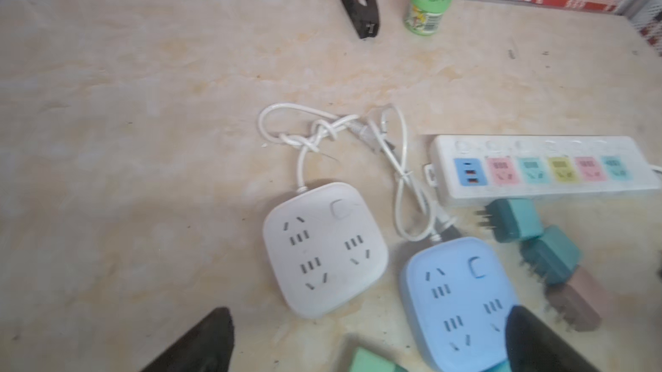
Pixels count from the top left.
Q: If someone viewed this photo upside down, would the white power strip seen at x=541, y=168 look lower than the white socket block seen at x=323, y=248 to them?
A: yes
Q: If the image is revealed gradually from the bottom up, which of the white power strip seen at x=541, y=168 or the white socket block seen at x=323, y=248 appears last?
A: the white power strip
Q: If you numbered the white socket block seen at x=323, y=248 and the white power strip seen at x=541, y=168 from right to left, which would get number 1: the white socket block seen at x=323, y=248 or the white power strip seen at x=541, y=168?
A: the white power strip
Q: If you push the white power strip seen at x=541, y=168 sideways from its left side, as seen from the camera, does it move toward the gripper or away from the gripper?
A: away from the gripper
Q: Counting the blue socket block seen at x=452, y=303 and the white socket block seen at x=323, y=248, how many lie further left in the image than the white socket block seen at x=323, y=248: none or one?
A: none
